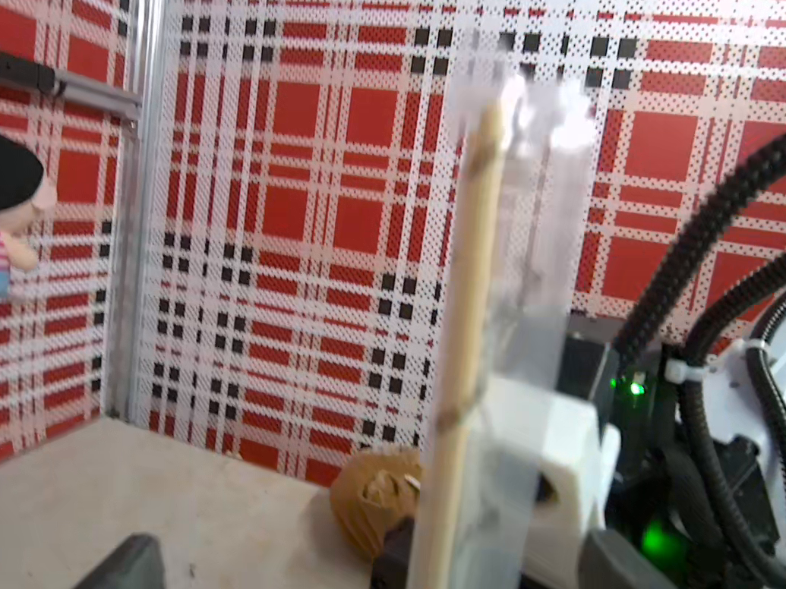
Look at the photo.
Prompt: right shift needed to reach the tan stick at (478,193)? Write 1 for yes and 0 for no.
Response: 1

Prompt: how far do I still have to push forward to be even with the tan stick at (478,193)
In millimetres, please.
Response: The tan stick at (478,193): 9 mm.

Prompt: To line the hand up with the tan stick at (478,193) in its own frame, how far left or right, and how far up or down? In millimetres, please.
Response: Go 16 mm right and 63 mm up.

